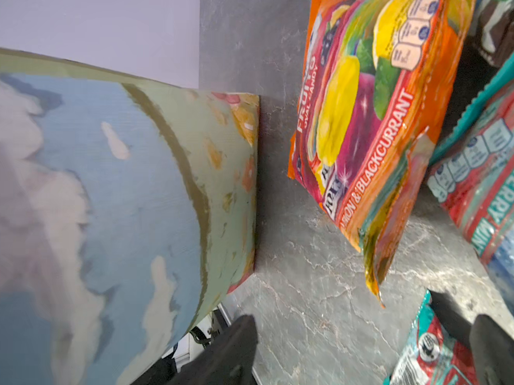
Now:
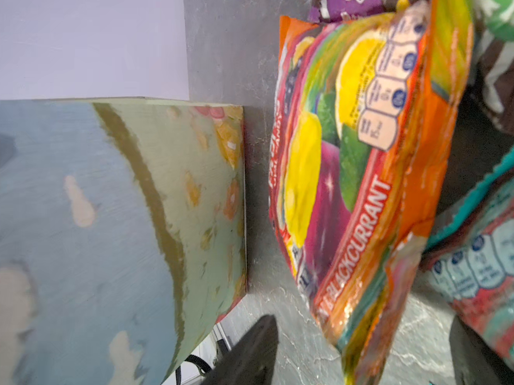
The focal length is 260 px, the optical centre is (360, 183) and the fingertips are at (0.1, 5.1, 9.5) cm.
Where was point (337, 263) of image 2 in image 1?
[367, 162]
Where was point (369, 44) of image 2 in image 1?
[402, 0]
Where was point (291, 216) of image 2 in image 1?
[324, 141]
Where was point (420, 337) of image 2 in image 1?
[421, 253]
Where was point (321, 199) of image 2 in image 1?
[356, 117]
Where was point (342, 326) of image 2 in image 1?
[368, 212]
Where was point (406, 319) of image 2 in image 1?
[409, 241]
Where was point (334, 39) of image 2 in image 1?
[370, 2]
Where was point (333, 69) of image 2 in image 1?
[371, 21]
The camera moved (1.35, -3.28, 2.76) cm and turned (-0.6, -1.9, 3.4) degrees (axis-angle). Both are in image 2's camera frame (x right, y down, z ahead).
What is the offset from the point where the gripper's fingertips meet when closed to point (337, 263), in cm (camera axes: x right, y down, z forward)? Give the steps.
Same point in image 1: (367, 162)
Lens distortion: small
With the camera's turn undone = (367, 162) rotated by (0.6, 1.9, -3.4) degrees = (374, 159)
Parallax in y = 159 - 263 = -104 px
Pixels from centre = 159 - 183 = -24 px
Depth = (focal length × move down - pixels from centre × move ahead) / parallax = (260 × (-3.28) - (-24) × 2.76) / (-104) = (-852.8 - (-66.24)) / (-104) = -786.56 / (-104) = 7.6 cm
Right of the camera = (x - centre x) × depth / focal length = (337 - 360) × 7.6 / 260 = -0.7 cm
Down from the camera = (y - centre y) × depth / focal length = (263 - 183) × 7.6 / 260 = 2.3 cm
From the fingertips = (right, down, depth) - fingertips = (-0.7, 2.3, 7.6) - (0.1, 5.1, 9.5) = (-0.8, -2.8, -1.9) cm
If I closed now, would that point be between the fingertips? no
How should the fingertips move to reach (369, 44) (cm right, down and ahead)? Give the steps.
Same point in image 1: (402, 0)
Lens distortion: small, but non-square pixels can throw off triangulation
Estimated depth ≈ 7.5 cm
Right of the camera ≈ 0.2 cm
Down from the camera ≈ -3.8 cm
From the fingertips = (right, down, depth) - fingertips = (0.2, -3.8, 7.5) - (0.1, 5.1, 9.5) = (0.1, -8.9, -2.0) cm
If I closed now, would that point be between the fingertips? no
